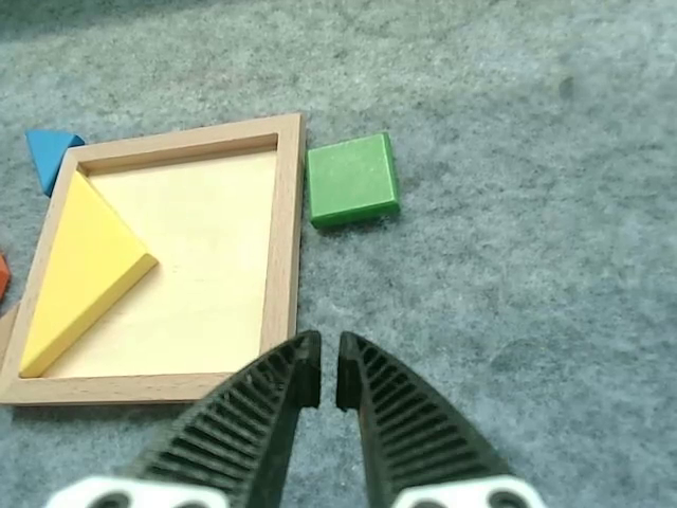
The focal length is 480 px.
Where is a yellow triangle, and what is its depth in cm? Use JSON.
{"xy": [99, 259], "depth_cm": 19.7}
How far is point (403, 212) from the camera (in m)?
0.187
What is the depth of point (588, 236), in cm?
16.6
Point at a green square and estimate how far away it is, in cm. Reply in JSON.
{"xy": [351, 174], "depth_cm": 18.7}
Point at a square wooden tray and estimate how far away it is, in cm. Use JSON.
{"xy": [205, 191], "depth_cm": 21.1}
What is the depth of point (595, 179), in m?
0.174
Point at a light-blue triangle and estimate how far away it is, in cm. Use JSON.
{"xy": [48, 145], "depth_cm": 23.6}
